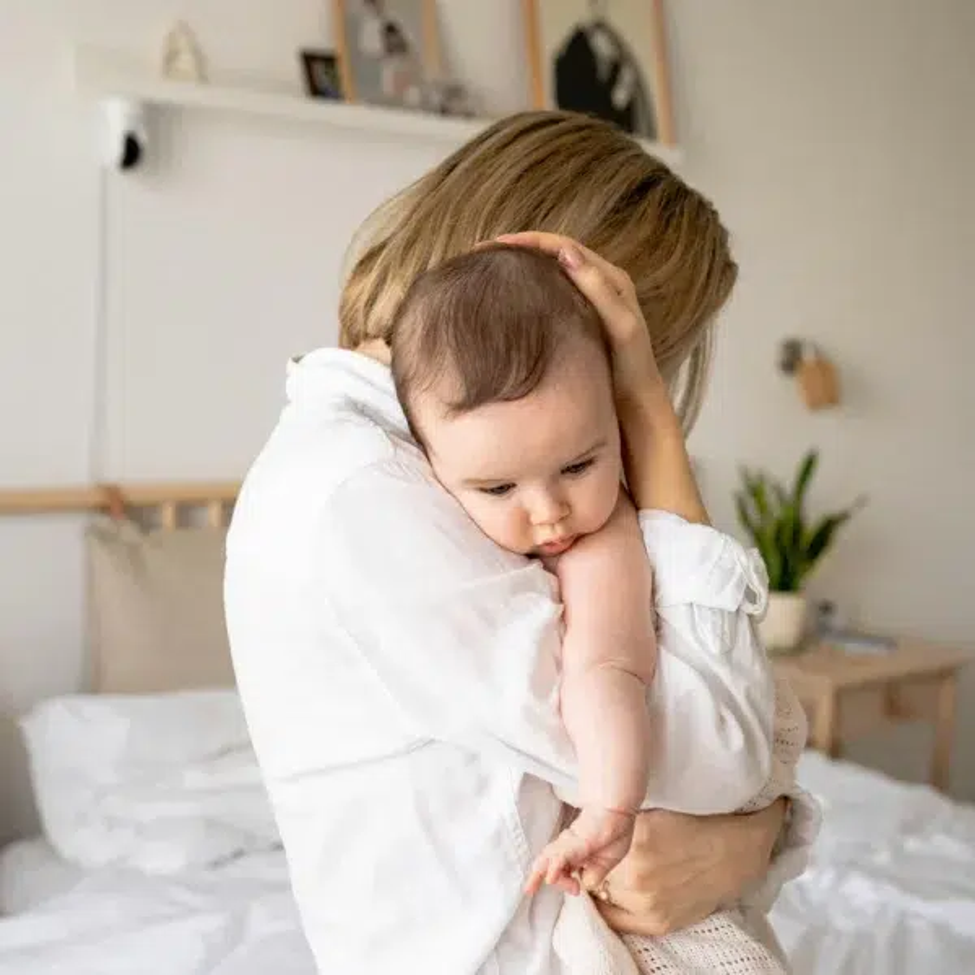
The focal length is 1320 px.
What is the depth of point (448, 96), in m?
2.752
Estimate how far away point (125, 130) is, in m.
2.357
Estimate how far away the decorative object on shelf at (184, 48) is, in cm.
243.8
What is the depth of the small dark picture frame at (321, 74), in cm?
260.9
